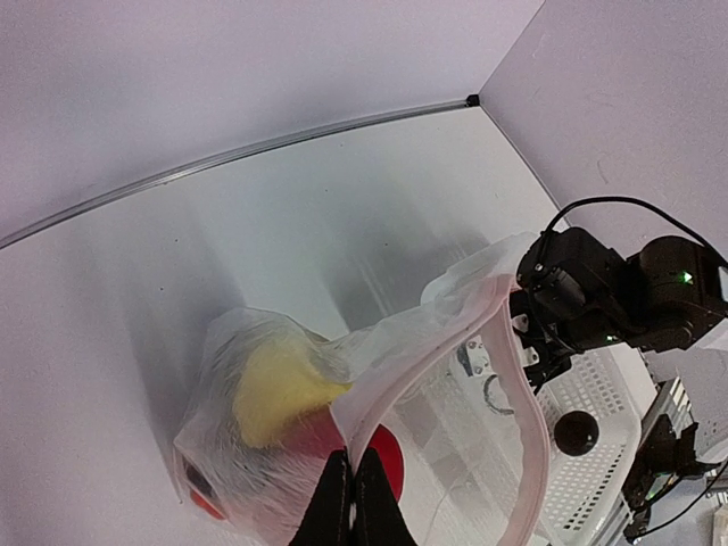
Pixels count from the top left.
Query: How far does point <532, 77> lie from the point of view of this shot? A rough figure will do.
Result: about 64 centimeters
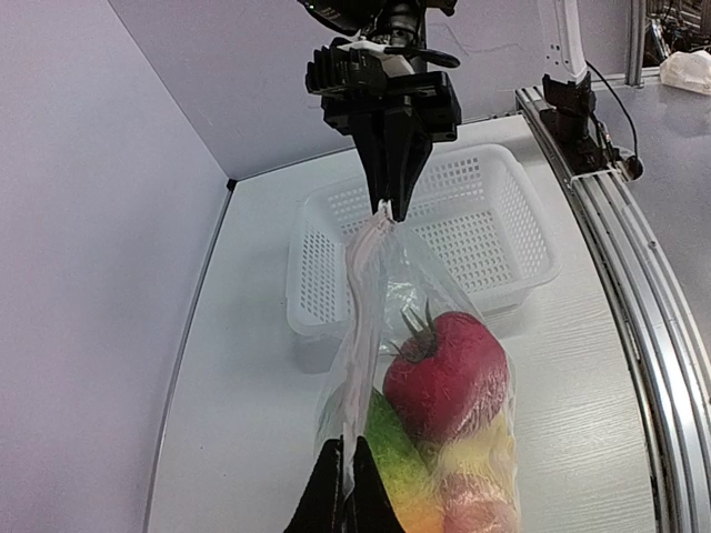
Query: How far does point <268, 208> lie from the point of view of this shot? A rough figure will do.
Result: about 81 centimeters
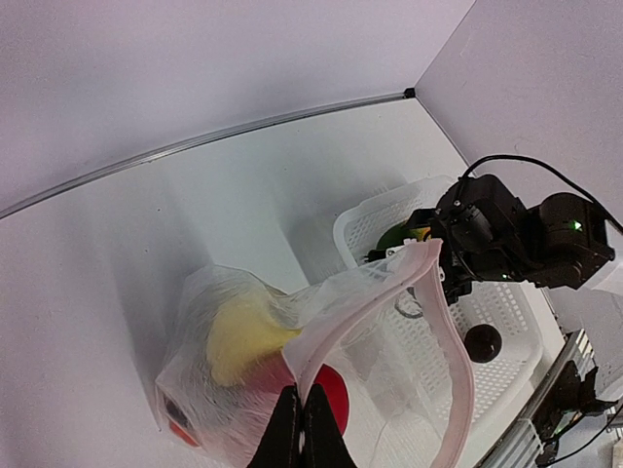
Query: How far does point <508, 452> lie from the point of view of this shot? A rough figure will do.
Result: about 42 centimeters
